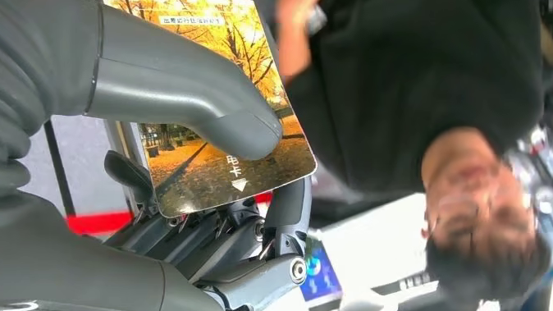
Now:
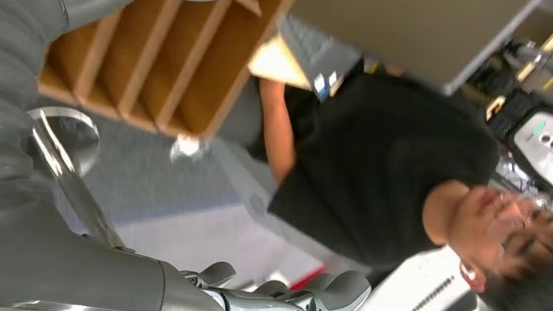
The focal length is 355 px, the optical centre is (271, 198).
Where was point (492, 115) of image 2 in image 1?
out of view
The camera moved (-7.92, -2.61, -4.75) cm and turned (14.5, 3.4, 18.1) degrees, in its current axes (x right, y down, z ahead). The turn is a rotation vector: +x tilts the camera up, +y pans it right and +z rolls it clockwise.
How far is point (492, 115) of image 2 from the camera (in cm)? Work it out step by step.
In image 1: out of view, so can't triangulate
Estimated depth ≈ 181.3 cm
